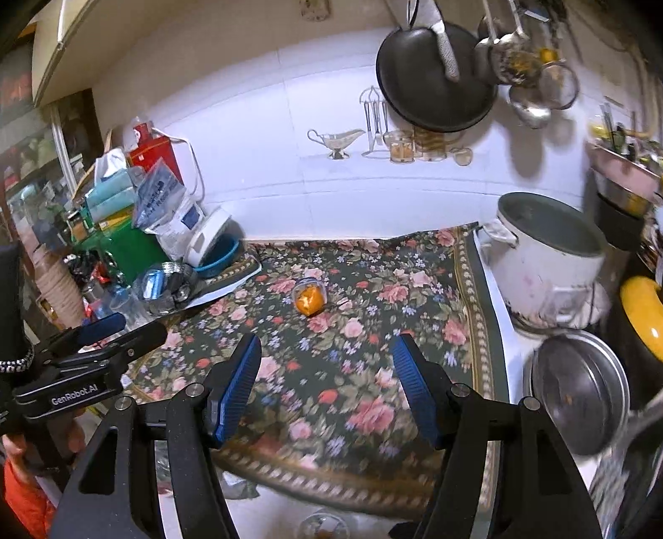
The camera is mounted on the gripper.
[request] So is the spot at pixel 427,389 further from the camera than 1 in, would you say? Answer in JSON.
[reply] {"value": true}
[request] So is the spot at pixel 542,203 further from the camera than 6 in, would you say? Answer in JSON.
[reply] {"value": true}
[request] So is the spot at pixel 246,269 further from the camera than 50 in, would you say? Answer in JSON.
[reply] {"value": false}
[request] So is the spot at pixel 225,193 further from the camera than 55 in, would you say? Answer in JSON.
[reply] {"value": false}
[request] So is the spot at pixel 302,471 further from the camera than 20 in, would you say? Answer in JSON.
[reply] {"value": false}
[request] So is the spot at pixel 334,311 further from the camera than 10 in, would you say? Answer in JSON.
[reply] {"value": true}
